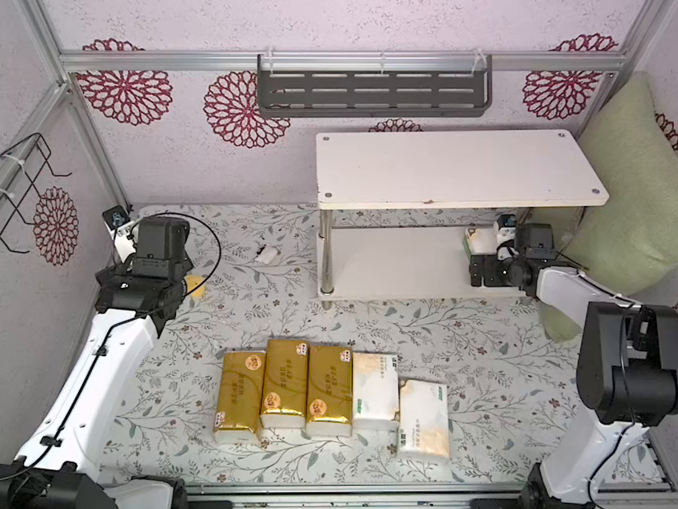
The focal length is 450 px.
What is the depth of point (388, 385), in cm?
85.9
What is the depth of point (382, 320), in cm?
101.6
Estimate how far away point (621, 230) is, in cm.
79.0
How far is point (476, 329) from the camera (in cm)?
100.1
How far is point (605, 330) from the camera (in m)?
0.518
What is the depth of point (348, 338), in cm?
98.7
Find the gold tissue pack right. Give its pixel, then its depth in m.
(329, 402), 0.817 m
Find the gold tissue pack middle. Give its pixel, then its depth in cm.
(286, 363), 86.5 cm
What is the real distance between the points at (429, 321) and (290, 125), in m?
0.574
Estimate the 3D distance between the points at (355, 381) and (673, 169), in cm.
67.7
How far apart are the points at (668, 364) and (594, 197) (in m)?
0.353
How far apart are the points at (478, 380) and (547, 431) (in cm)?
14.8
